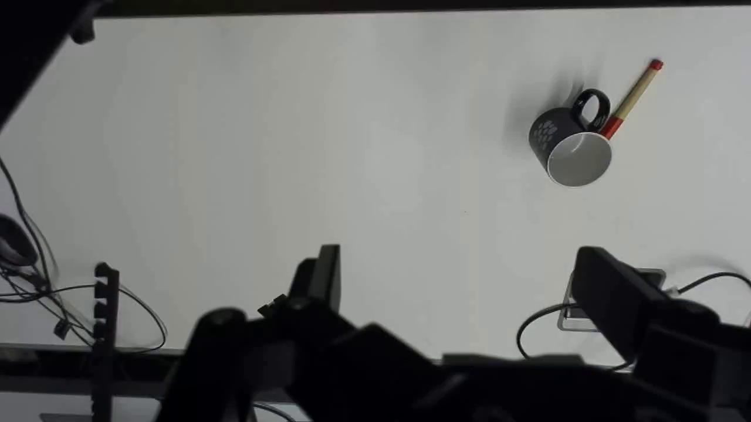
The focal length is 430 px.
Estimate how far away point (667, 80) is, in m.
0.61
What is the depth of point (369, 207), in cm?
75.1
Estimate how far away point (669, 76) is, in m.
0.61
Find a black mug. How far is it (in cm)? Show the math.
Position in the image: (572, 150)
Opposite edges: (561, 107), (599, 176)
Apparent span = sqrt((599 - 561)**2 + (176 - 107)**2) = 79 px
True span ~ 11.5 cm
Distance = focal length * true span / apparent span = 430 * 11.5 / 79 = 62.6 cm
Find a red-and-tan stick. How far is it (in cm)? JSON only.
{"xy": [616, 119], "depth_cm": 63.5}
